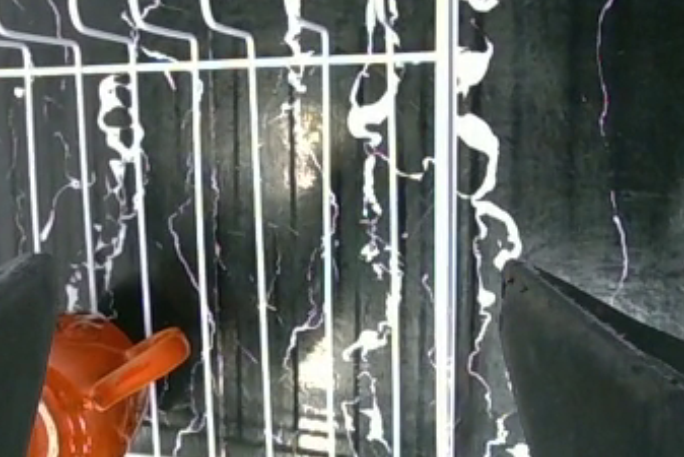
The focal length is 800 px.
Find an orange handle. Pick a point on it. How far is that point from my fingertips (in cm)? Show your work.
Where the fingertips would meet: at (272, 281), depth ≈ 14.9 cm
Orange handle: at (159, 352), depth ≈ 34.5 cm
Ahead = object depth - fingertip depth = 34.5 - 14.9 = 19.6 cm
Right of the fingertips ≈ -5.1 cm
Down from the fingertips ≈ 5.6 cm
Distance = √(ahead² + right² + down²) = √(19.6² + (-5.1)² + 5.6²) = 21.0 cm
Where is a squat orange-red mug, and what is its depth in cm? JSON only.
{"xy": [100, 376], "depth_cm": 34.1}
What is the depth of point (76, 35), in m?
0.399
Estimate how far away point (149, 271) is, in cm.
39.9
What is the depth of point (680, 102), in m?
0.301
